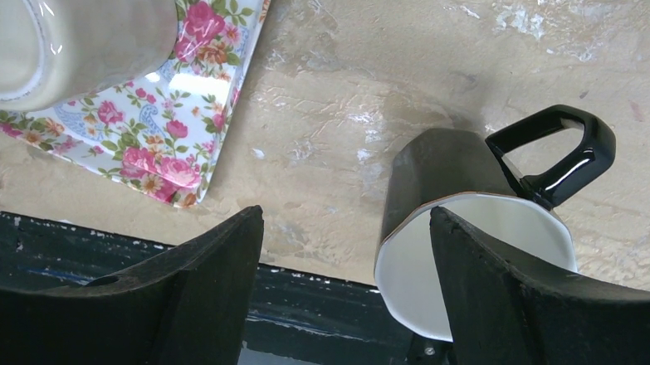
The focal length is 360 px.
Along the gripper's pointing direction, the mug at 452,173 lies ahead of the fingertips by 2.6 centimetres.
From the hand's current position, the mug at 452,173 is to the right.
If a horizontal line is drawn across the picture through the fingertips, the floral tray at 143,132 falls above it.
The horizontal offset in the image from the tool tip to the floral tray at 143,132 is 14.8 centimetres to the left.
